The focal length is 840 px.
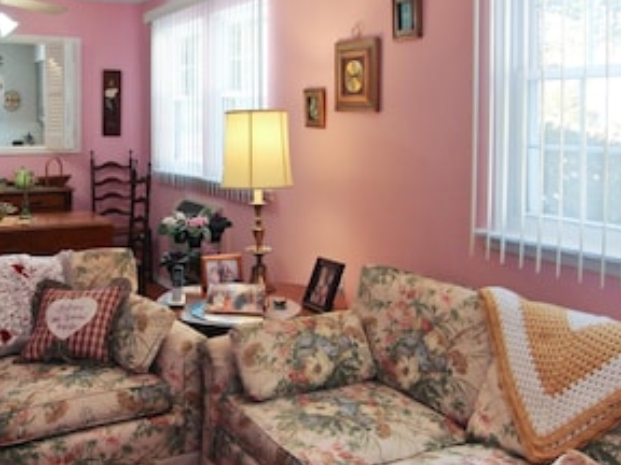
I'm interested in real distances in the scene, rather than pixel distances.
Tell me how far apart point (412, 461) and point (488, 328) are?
1.78ft

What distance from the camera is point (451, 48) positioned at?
3.35 m

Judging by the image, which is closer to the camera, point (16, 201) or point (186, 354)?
point (186, 354)

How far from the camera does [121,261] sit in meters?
3.52

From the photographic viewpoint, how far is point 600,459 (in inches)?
84.1

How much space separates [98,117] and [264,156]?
11.9 ft

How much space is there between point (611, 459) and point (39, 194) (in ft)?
17.2

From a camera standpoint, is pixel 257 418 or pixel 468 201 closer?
pixel 257 418

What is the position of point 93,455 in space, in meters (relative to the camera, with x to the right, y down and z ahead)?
(-0.74, 0.76, 2.75)

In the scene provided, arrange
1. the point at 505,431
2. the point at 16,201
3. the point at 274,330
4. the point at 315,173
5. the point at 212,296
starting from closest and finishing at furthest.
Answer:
the point at 505,431
the point at 274,330
the point at 212,296
the point at 315,173
the point at 16,201

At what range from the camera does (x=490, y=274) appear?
3201 millimetres

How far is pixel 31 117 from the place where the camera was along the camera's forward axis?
23.8 feet

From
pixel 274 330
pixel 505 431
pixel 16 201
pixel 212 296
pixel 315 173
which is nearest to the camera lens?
pixel 505 431

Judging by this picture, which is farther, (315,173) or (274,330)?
(315,173)

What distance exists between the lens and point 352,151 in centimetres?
399

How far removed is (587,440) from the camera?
2.18m

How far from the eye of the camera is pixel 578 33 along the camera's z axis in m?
2.77

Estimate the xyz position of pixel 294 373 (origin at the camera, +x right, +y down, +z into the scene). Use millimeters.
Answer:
(-57, 482, 2823)

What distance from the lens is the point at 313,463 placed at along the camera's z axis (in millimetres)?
2285

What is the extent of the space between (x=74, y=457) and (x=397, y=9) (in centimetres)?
222

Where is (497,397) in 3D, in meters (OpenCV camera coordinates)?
(0.54, 0.49, 2.48)

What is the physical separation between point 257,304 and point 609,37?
1.60 m

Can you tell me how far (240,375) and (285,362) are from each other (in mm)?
161
